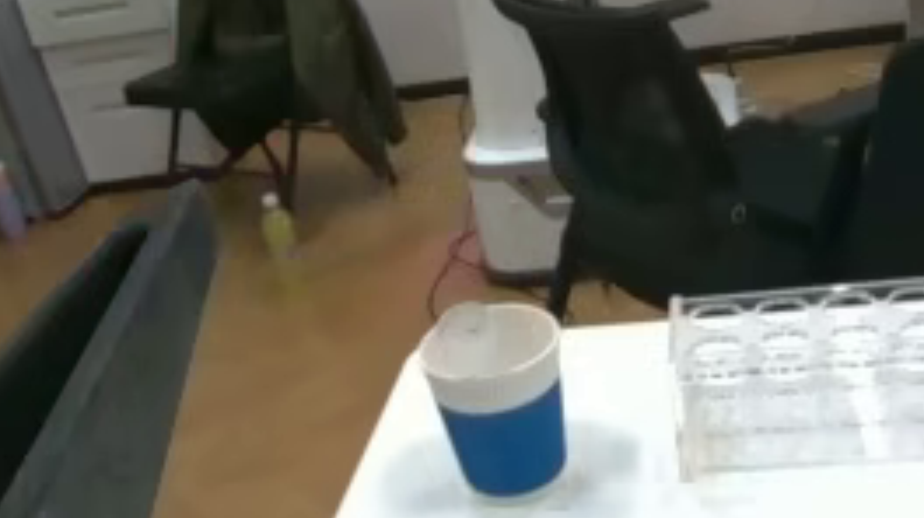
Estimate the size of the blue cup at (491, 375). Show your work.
True size ≈ 10.6 cm
Endpoints: (487, 307), (499, 500)
Apparent size = √((499 − 487)² + (500 − 307)²) = 193 px
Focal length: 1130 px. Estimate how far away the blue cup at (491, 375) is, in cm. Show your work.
Distance = focal length × true size / apparent size = 1130 × 10.6 / 193 = 62.1 cm
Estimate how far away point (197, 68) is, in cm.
280.4
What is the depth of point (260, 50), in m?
2.801
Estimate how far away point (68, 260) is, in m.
2.919
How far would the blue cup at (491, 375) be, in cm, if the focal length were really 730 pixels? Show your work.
Distance = focal length × true size / apparent size = 730 × 10.6 / 193 = 40.1 cm
